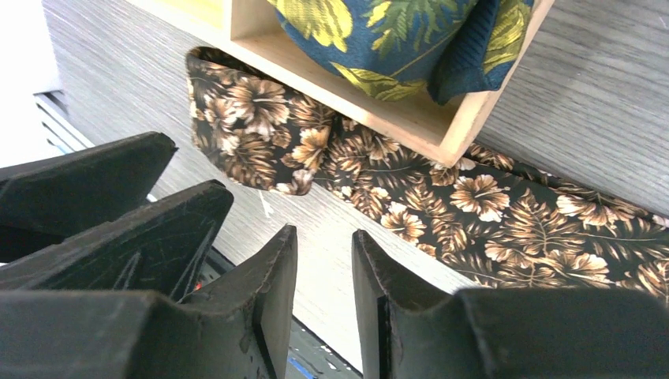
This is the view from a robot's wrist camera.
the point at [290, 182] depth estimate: 0.173 metres
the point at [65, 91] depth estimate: 0.396 metres
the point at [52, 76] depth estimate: 0.453 metres
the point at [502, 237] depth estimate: 0.161 metres
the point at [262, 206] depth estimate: 0.272 metres
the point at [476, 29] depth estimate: 0.092 metres
